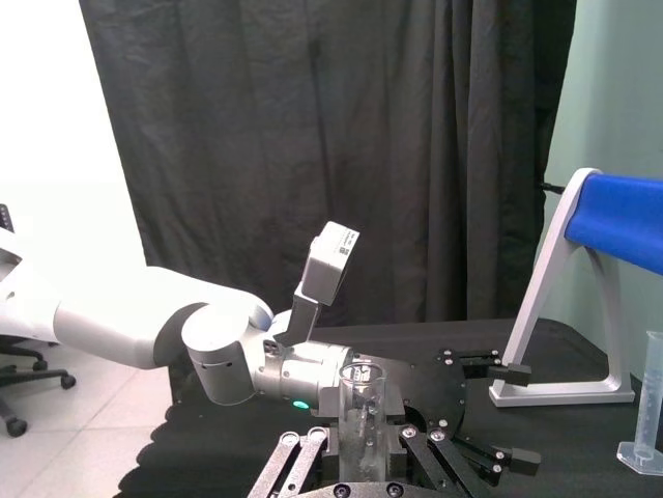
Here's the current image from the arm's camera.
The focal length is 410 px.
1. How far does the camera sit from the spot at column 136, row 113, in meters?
1.192 m
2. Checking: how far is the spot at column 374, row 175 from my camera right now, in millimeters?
1128 mm
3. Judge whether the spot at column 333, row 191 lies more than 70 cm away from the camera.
yes
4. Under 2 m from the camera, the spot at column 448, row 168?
yes
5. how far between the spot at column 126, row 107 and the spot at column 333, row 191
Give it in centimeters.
66.0 cm
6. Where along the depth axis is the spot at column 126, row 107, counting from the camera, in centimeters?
119.1 cm
